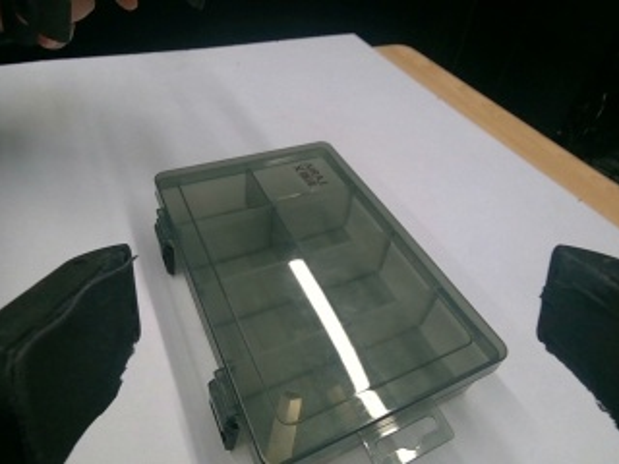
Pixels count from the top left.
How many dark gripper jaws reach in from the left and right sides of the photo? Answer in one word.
Two
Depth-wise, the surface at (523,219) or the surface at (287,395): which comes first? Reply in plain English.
the surface at (287,395)
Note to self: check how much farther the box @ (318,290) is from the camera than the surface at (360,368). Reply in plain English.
Around 1.7 inches deeper.
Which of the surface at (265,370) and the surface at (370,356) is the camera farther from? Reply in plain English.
I think the surface at (370,356).
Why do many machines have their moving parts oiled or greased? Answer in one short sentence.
Oil or grease reduces friction and wear between the moving parts.
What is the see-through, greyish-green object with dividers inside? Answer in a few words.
A plastic compartment storage box
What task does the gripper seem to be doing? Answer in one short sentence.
It seems to be reaching to grasp a plastic case on the table.
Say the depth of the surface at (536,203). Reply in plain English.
Its depth is about 14.9 inches.
